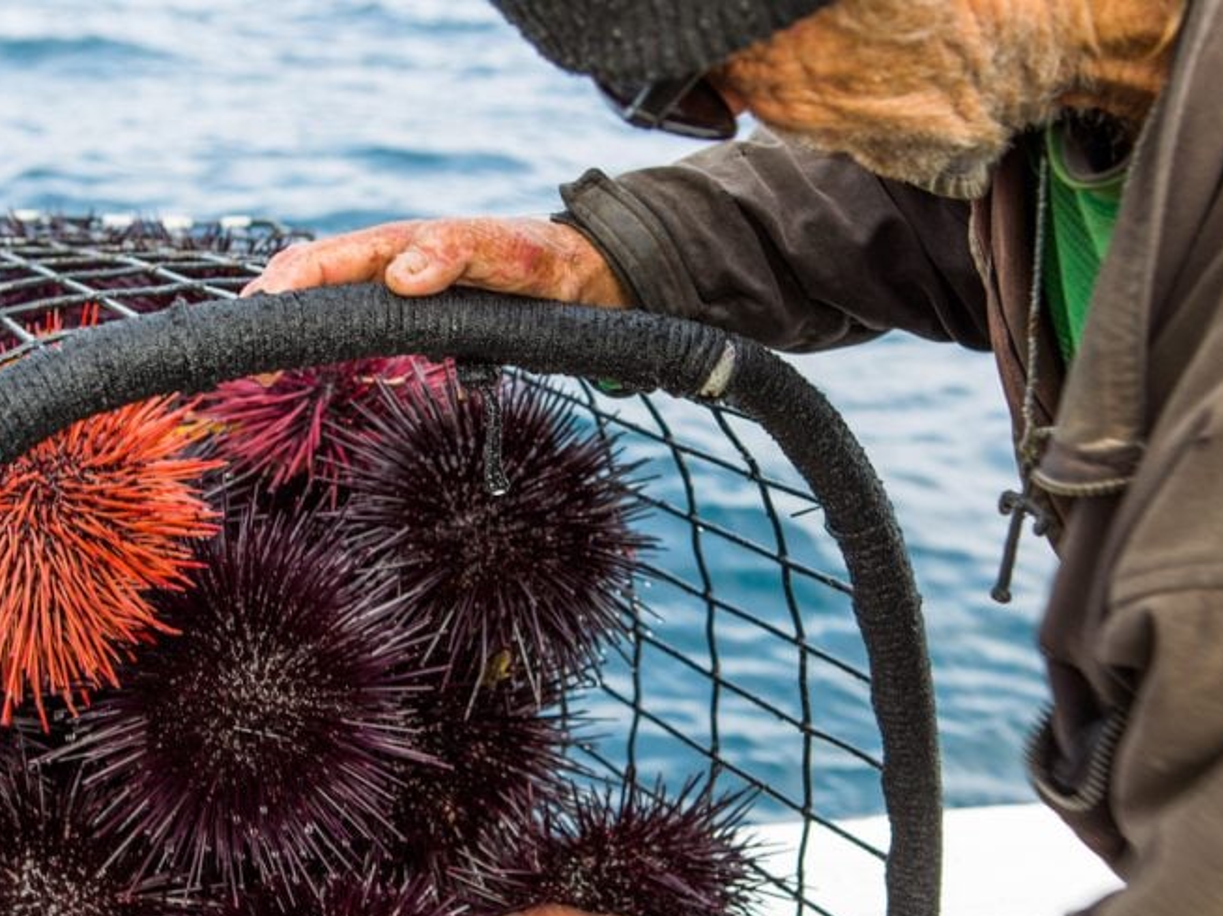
What's the range from the camera to the black drawstring cord @ x=1029, y=423? Report lengths in m. Estimated at 1.33m.
